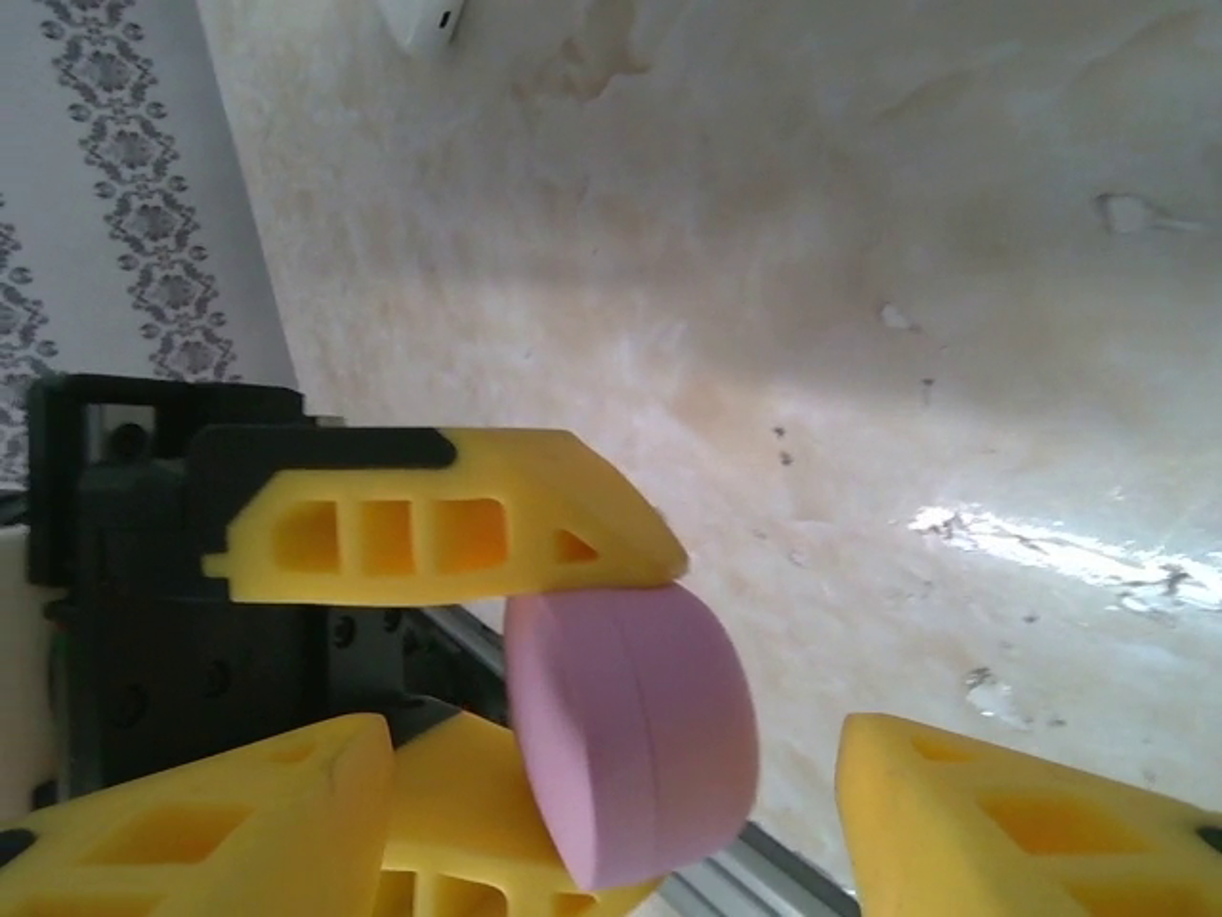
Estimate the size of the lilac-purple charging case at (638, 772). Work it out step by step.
True size ≈ 3.6 cm
Opposite edges: (618, 590), (651, 877)
Size in the image = √((651 − 618)² + (877 − 590)²) = 289 px
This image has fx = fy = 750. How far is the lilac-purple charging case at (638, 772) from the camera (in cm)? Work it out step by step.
Distance from the camera = focal length × true size / size in the image = 750 × 3.6 / 289 = 9.3 cm
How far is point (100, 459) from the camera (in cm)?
12.0
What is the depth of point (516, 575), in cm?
10.4
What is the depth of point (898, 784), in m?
0.075
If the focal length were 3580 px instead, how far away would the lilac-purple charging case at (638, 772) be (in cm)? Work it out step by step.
Distance from the camera = focal length × true size / size in the image = 3580 × 3.6 / 289 = 44.6 cm
